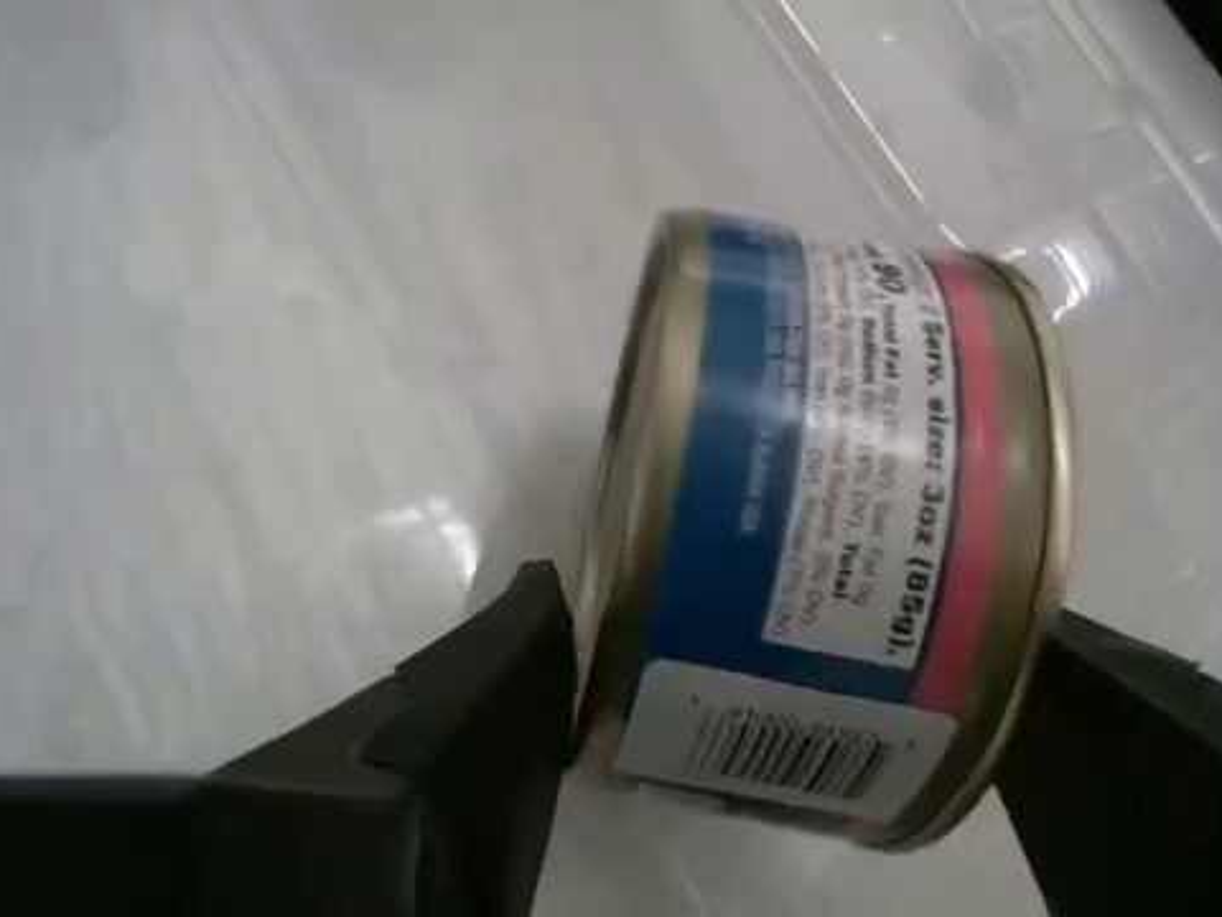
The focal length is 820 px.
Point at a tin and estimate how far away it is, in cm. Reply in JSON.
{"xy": [828, 538], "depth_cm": 7.9}
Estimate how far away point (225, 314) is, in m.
0.154
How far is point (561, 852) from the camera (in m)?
0.140
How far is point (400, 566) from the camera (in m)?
0.149
